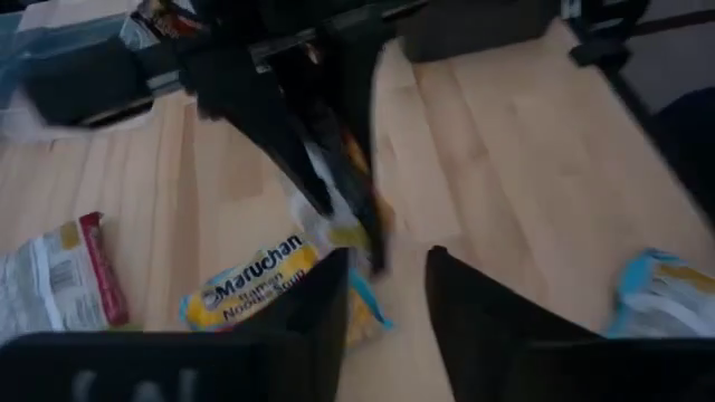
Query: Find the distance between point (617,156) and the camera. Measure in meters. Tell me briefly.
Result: From the lens, point (617,156) is about 0.340 m away.
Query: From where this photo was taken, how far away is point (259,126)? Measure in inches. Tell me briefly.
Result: Point (259,126) sits 5.6 in from the camera.
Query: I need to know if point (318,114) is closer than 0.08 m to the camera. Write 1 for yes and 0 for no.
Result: 0
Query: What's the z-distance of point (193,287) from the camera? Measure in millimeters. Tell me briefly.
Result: Point (193,287) sits 325 mm from the camera.
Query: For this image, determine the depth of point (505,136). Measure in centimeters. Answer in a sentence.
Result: Relative to the camera, point (505,136) sits at a depth of 36.6 cm.
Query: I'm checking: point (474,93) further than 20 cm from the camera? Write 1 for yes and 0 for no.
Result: 1
